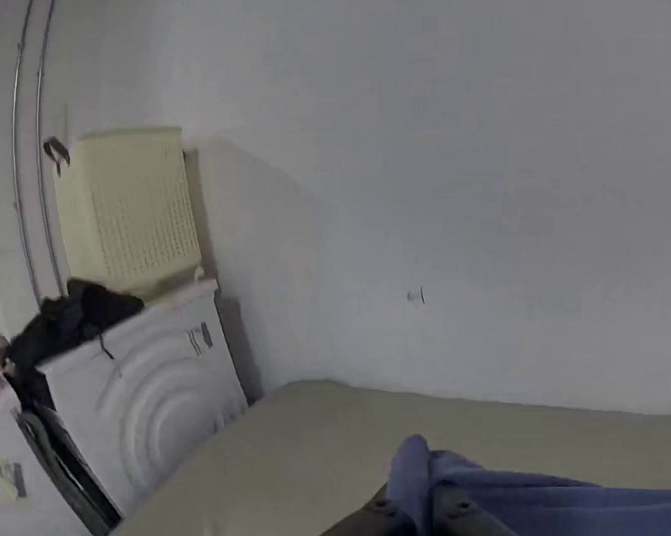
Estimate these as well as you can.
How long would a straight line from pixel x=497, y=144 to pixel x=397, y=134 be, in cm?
22.8 cm.

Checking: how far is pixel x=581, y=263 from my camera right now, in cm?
63.2 cm.

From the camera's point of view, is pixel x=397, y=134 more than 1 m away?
No.

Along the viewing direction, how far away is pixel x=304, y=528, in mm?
498 mm.

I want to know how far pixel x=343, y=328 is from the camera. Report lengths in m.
0.996 m.

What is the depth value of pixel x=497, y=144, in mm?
683 mm.

